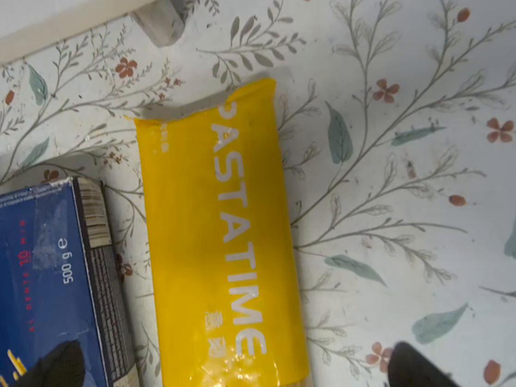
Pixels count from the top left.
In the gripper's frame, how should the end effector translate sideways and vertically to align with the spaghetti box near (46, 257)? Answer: Left by 10.1 centimetres, down by 2.3 centimetres
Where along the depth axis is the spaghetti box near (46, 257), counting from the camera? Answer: Approx. 16.9 centimetres
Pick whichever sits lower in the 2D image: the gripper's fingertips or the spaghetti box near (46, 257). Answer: The gripper's fingertips
